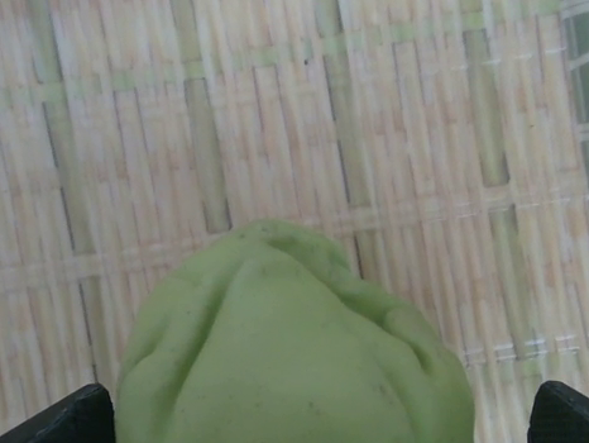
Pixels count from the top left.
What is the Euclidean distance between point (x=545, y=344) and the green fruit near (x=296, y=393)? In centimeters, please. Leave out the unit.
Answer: 7.5
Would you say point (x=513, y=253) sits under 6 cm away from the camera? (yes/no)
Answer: No.
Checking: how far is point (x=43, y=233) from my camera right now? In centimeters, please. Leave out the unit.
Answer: 12.1
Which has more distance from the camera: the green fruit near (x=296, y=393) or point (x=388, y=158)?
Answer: point (x=388, y=158)
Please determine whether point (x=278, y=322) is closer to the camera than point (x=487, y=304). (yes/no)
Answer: Yes.
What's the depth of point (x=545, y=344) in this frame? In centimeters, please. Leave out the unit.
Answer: 11.6
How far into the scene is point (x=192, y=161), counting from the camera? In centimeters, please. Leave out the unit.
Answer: 12.1
